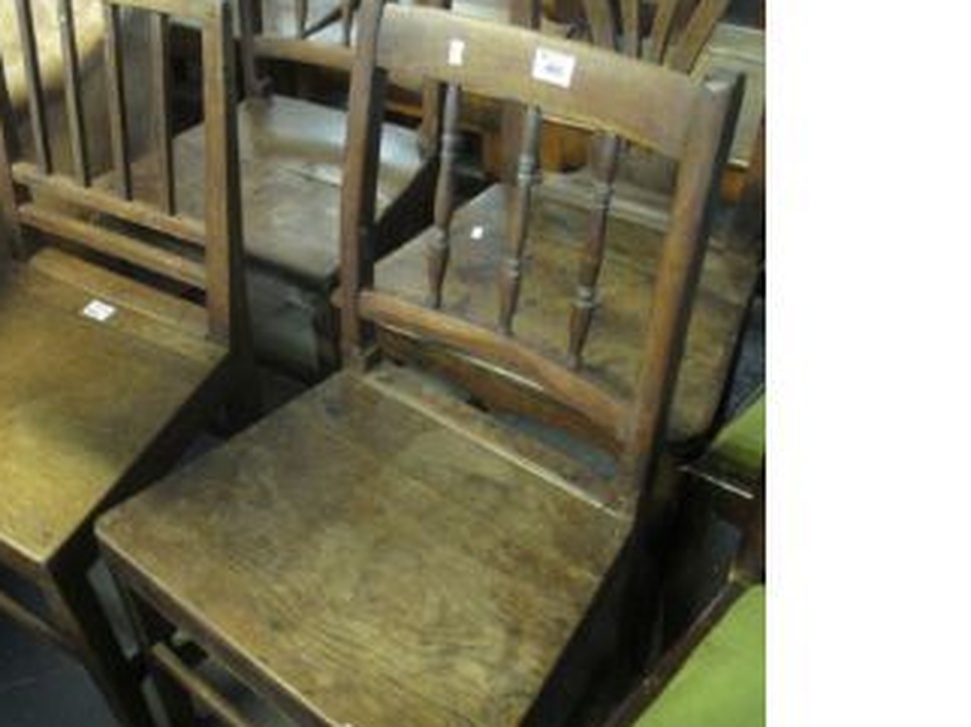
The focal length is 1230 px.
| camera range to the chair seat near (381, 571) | 1.1 m |
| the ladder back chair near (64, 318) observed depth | 1.4 m |
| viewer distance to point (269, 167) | 1.6 m |
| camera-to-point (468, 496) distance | 1.1 m |
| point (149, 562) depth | 1.1 m |
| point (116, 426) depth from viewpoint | 1.3 m |
